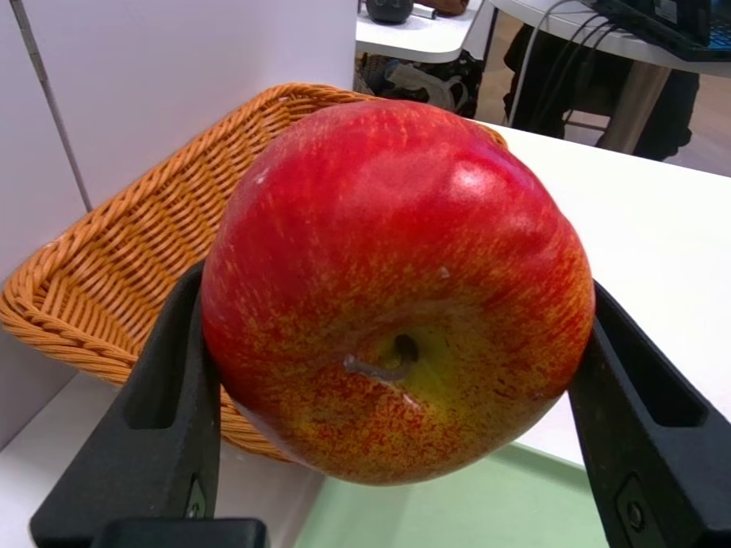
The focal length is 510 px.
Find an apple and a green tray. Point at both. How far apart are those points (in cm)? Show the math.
Apple: pixel (398, 284), depth ≈ 8.0 cm
Green tray: pixel (504, 511), depth ≈ 25.9 cm
Gap in the image plane ≈ 13.4 cm
Depth gap = 25.9 - 8.0 = 17.9 cm
Straight-line distance = √(gap in the image plane² + depth gap²) = √(13.4² + 17.9²) = 22.4 cm
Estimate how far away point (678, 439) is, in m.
0.076
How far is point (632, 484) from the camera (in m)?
0.082
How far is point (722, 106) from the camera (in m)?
2.278
